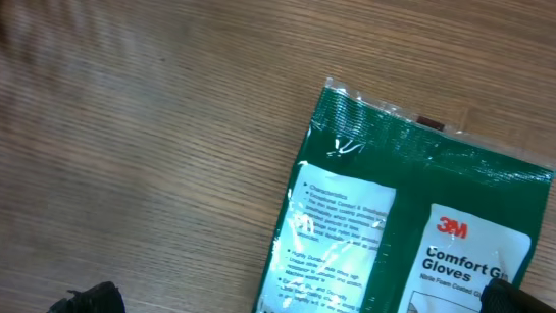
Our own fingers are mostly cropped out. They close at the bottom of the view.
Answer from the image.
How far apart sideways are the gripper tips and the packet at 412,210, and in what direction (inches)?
2.1 inches right.
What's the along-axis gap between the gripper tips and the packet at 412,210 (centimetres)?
7.8 centimetres.
